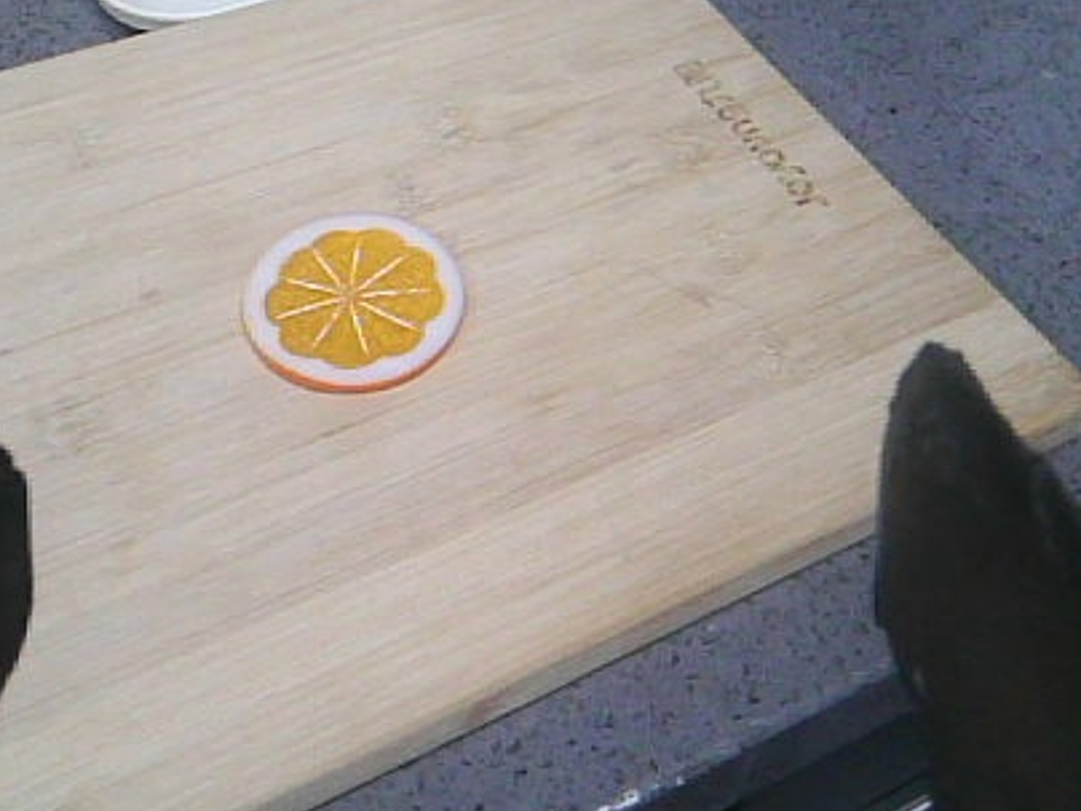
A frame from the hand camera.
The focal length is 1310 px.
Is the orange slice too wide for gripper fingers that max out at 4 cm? Yes
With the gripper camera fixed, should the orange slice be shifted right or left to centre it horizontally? Right
